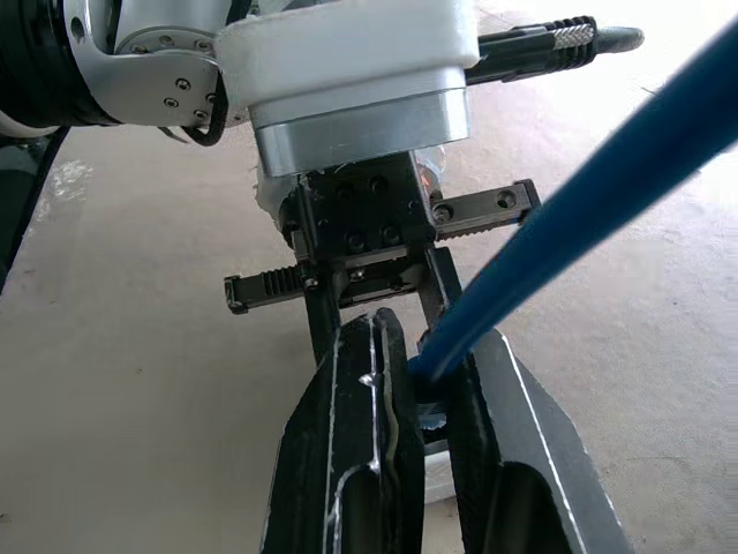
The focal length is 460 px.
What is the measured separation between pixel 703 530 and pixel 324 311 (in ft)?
0.405

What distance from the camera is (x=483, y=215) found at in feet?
0.473

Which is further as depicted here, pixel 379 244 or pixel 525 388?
pixel 379 244

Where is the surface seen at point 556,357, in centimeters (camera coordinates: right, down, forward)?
(7.4, 3.1, 17.3)

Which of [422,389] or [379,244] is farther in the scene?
[379,244]

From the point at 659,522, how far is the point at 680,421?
0.036m

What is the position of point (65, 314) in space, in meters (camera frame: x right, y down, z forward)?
(-0.148, 0.019, 0.224)

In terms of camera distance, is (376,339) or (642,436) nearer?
(376,339)

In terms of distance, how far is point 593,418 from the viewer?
0.155 m

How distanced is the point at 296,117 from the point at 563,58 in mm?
86

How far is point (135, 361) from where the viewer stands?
0.196 metres

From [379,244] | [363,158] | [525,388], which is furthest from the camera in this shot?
[379,244]

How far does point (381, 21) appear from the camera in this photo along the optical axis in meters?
0.079

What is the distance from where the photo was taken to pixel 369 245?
125mm

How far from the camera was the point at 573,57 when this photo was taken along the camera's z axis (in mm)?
128

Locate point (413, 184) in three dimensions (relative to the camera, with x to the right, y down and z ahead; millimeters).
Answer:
(14, -25, 125)

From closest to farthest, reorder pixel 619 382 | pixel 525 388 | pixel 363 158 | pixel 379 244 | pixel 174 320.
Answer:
pixel 525 388, pixel 363 158, pixel 379 244, pixel 619 382, pixel 174 320

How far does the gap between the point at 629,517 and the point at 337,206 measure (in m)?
0.124

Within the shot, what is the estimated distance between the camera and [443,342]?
0.070 metres

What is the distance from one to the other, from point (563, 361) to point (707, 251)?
89mm

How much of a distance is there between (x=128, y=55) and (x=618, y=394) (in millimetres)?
211

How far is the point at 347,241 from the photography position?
0.411ft

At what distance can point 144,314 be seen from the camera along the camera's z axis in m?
0.216
